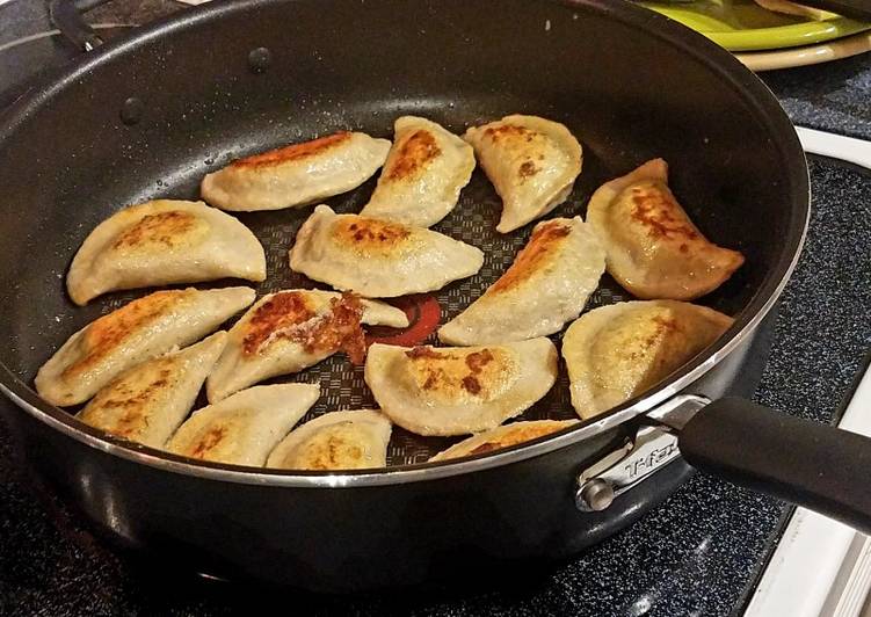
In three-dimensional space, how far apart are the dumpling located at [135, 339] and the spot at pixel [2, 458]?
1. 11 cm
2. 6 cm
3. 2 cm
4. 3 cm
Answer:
2
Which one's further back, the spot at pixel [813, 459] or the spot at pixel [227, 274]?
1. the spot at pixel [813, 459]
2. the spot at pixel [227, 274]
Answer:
2
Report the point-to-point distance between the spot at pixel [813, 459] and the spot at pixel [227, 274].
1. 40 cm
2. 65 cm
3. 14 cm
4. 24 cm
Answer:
4
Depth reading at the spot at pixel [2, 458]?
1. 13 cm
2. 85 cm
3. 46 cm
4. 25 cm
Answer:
3
